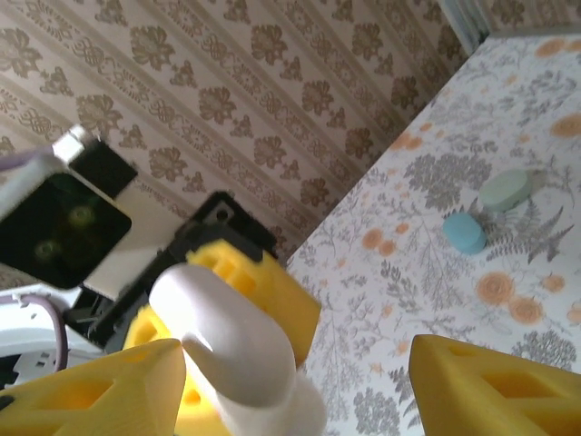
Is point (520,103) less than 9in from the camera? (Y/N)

N

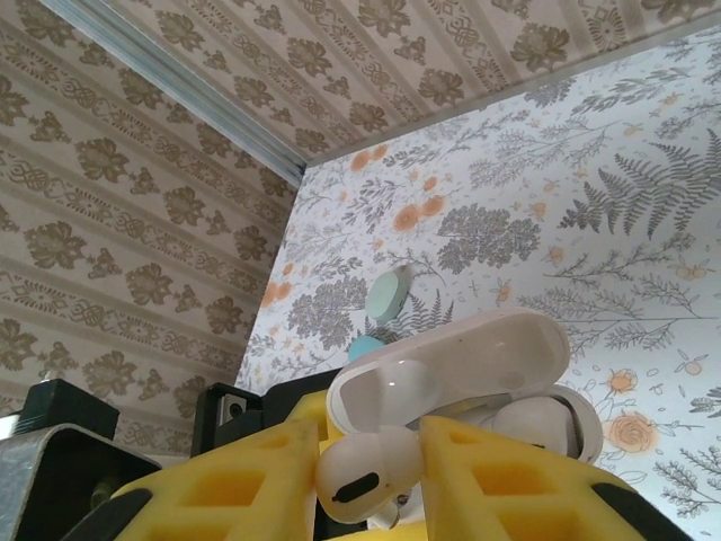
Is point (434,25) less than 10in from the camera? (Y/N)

N

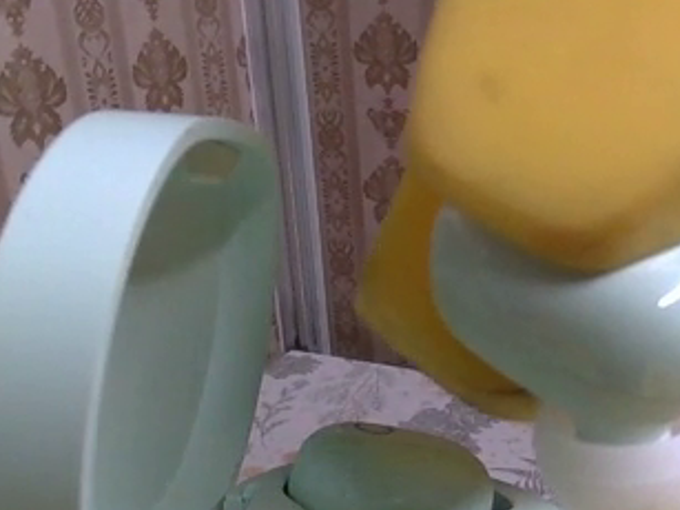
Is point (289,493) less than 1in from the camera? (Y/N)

N

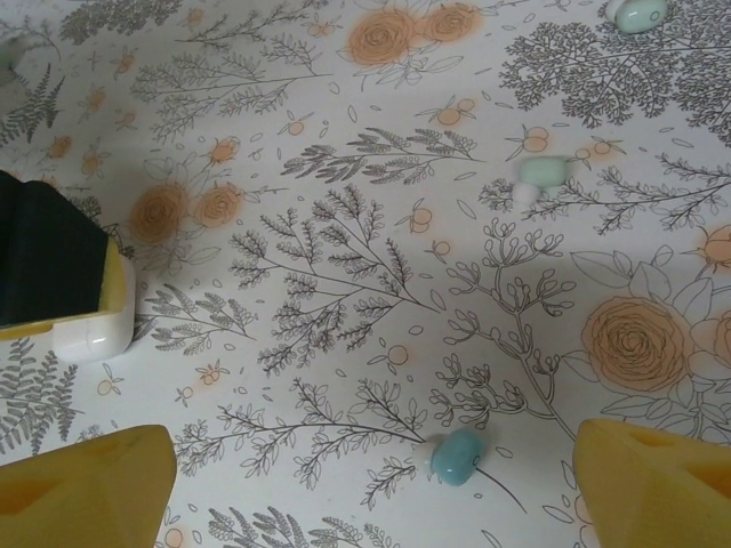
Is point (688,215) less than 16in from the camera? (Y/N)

Y

